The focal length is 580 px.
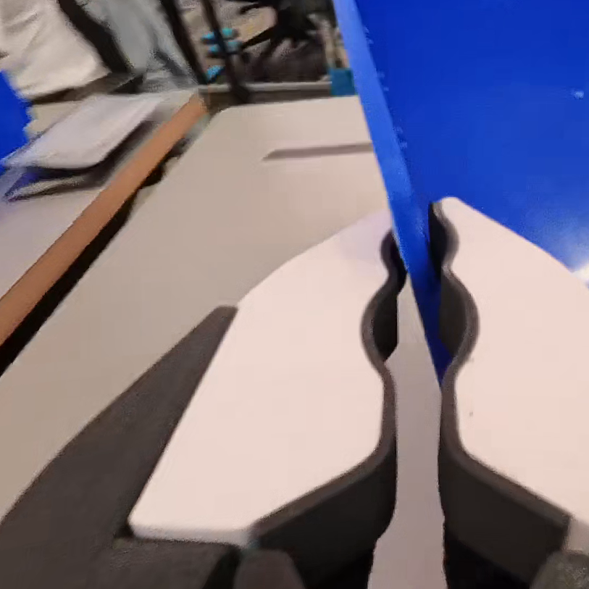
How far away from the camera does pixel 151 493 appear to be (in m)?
0.074

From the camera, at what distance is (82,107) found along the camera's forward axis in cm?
84.2

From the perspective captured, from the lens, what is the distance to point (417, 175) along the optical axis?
23.3 centimetres

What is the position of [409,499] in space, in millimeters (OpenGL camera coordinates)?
(74, -121, -351)

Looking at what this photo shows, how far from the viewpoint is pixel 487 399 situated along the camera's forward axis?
0.075 metres

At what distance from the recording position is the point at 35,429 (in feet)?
1.610

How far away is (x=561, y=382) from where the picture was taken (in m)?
0.075

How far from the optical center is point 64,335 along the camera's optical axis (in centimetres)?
57.1

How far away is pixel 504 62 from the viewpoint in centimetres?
25.9

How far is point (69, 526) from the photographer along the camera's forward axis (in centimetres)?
7.2
